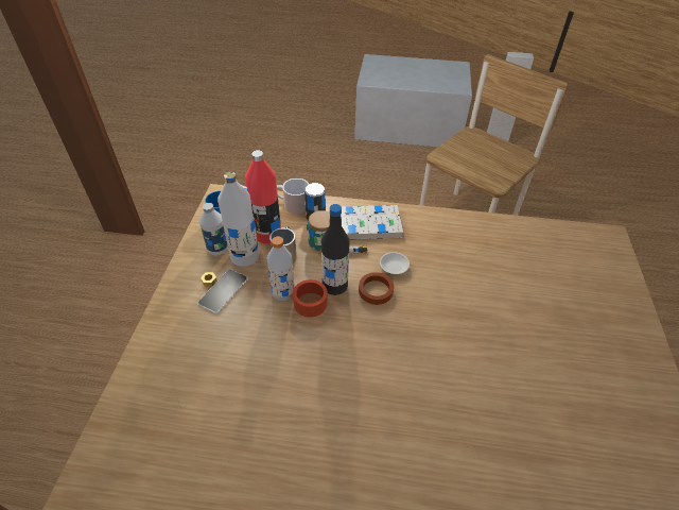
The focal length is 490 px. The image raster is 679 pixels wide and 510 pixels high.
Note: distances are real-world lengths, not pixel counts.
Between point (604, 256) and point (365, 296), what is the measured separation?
77.8 centimetres

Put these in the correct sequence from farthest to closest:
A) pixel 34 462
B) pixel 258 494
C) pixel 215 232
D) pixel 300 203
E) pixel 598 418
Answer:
pixel 34 462 > pixel 300 203 > pixel 215 232 > pixel 598 418 > pixel 258 494

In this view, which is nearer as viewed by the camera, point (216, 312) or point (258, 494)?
point (258, 494)

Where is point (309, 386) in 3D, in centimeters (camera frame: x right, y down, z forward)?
(-7.5, 32.6, 122.4)

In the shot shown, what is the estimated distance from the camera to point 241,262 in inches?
58.39

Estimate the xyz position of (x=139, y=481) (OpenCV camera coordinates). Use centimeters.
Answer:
(-43.3, 49.0, 106.4)

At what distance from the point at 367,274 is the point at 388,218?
256 mm

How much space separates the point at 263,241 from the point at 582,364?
973mm

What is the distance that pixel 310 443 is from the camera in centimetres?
112.5

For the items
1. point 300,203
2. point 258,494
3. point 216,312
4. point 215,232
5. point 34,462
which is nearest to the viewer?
point 258,494

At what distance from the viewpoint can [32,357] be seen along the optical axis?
2172 mm

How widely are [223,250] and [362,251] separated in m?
0.430

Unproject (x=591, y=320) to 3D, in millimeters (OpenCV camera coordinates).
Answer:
(703, 182, 1371)

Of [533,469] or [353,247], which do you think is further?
[353,247]

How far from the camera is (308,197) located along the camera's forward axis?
61.04 inches

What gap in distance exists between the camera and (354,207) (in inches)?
64.81

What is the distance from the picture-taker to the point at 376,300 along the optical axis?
138.5 cm

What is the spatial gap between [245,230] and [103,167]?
1356 mm

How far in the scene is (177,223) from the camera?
2.769 m

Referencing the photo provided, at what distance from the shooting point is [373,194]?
2960mm

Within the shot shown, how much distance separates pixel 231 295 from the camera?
1406 mm

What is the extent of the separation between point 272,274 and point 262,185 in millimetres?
260
